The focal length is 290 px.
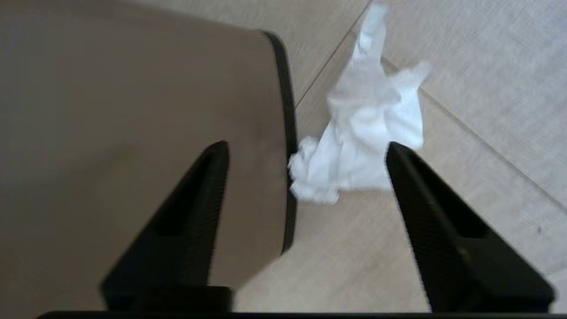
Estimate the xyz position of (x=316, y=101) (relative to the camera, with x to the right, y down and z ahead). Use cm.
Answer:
(3.3, -6.2, 28.8)

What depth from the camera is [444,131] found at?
0.799 ft

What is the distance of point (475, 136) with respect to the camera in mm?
237

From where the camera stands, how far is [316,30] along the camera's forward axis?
264mm

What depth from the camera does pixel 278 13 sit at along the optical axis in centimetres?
27.5

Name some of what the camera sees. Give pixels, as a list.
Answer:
- tan bin (133, 110)
- crumpled white tissue (363, 124)

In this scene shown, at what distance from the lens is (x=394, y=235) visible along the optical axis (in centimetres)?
28.4

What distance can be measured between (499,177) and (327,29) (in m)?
0.20

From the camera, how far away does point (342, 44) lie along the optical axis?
25.5 cm

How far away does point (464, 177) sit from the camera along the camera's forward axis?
244mm

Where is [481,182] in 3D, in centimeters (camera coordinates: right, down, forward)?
(16.7, 1.6, 24.1)

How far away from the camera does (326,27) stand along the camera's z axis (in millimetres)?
260

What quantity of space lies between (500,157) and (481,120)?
0.112 ft

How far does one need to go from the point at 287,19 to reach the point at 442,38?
137mm

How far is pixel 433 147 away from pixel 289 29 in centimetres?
17.3
